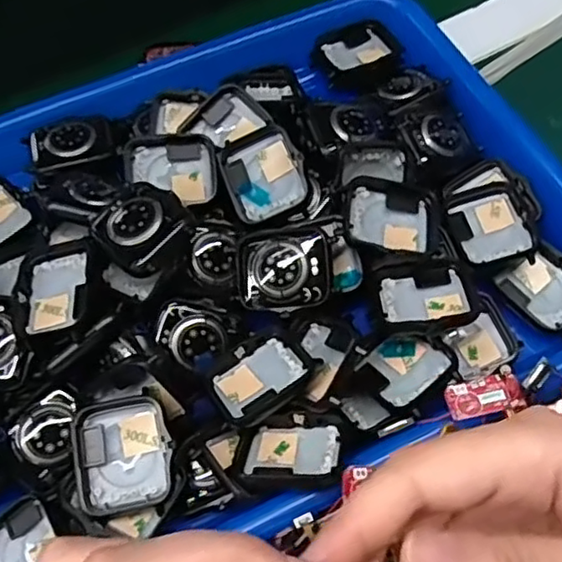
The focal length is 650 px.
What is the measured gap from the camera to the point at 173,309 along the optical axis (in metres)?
0.277

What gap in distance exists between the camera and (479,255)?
0.297 metres

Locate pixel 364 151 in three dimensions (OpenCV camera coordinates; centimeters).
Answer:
(3.8, -5.9, 29.4)

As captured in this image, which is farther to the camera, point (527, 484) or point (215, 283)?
point (215, 283)

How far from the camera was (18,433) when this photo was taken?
10.37 inches

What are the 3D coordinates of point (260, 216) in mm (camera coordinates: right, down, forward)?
(-9, -30, 304)

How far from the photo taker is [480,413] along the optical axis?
0.249 m

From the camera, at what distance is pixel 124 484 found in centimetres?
25.5

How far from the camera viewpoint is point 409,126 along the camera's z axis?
1.033 feet

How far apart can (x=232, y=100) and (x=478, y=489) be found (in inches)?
8.98

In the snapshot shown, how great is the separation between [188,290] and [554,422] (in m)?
0.163

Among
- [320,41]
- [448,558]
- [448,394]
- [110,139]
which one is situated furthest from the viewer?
[320,41]

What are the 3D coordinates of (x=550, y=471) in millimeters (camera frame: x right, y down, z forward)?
(69, 49, 165)

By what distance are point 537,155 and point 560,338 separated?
3.61 inches

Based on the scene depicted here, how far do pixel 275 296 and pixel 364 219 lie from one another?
53 millimetres

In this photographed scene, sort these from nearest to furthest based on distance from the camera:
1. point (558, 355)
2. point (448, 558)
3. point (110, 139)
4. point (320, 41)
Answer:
point (448, 558), point (558, 355), point (110, 139), point (320, 41)

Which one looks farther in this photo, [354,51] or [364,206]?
[354,51]

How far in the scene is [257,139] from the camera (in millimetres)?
310

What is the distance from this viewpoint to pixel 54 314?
0.910 ft

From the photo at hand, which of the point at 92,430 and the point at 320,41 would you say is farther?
the point at 320,41

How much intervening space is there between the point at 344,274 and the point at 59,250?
0.127m

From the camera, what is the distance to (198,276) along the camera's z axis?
28.7cm

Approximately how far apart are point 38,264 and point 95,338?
0.047m
